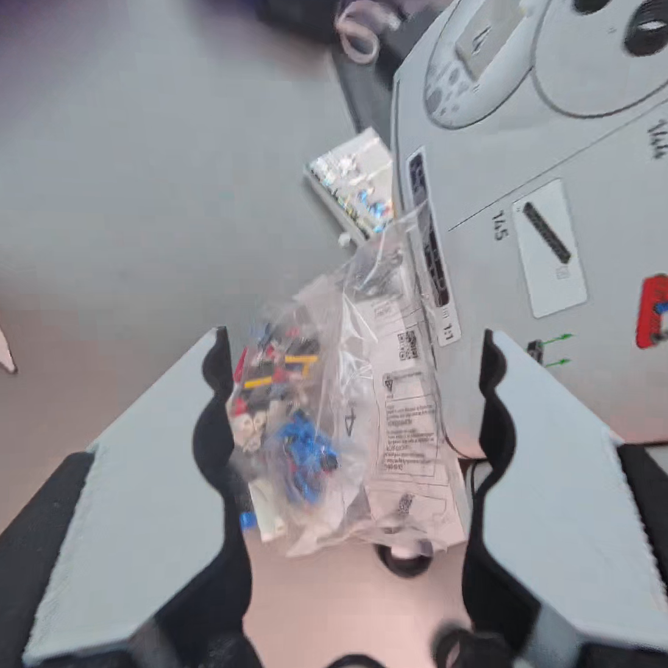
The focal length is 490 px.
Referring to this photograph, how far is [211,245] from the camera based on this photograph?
448mm

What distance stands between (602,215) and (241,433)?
282mm

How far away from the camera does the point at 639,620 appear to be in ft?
0.188

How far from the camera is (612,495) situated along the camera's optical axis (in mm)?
76

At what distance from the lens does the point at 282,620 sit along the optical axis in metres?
0.376

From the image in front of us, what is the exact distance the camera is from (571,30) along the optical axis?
0.208 metres

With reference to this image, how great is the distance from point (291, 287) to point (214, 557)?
0.389 m

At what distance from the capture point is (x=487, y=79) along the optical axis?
24.3cm

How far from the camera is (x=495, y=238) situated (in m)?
0.230

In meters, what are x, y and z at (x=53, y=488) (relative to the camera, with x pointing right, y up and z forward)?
(-0.046, -0.026, 0.082)

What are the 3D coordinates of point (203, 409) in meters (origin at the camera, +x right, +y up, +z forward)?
(-0.026, -0.016, 0.099)

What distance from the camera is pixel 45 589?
0.065 m

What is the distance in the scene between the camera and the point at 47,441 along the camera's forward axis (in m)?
0.388

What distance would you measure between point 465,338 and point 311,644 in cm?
29.4

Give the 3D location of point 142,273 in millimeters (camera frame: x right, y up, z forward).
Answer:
(-161, 46, 433)
